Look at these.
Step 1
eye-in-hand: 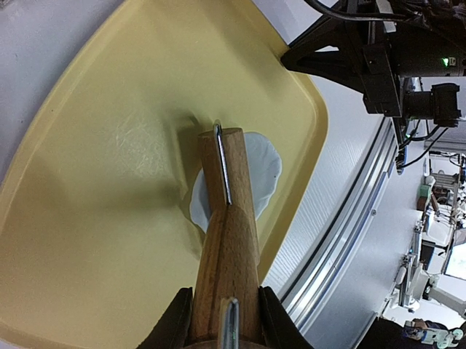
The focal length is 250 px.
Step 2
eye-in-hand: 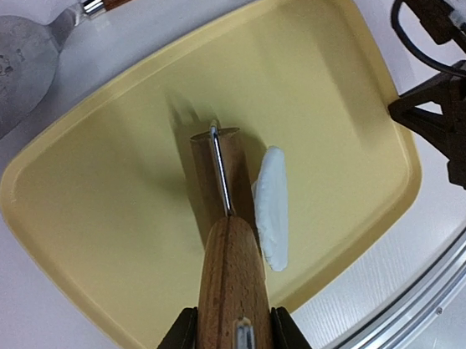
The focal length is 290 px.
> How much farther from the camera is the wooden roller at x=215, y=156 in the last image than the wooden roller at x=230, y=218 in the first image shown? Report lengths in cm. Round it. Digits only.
2
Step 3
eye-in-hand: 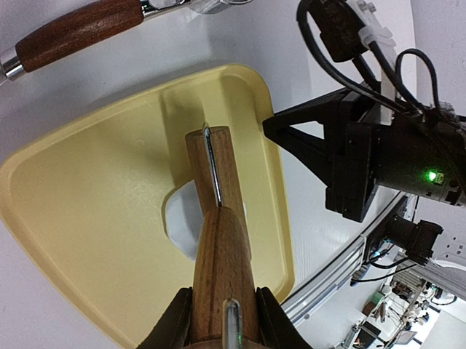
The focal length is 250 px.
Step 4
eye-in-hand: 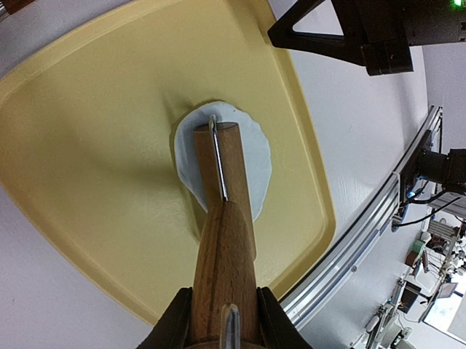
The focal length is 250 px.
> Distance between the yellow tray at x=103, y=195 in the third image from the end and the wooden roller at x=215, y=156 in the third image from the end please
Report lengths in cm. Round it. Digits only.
9
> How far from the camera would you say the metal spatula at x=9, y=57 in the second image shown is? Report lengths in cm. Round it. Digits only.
13
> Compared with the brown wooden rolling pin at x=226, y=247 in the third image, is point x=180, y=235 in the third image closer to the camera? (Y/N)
N
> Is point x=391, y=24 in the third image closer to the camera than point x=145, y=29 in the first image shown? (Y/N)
N
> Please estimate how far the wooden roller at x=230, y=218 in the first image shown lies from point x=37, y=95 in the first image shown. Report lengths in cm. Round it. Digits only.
13
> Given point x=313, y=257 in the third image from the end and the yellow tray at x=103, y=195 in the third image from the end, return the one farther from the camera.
point x=313, y=257 in the third image from the end
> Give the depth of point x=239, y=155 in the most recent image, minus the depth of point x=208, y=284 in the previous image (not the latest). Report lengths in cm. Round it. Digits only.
7
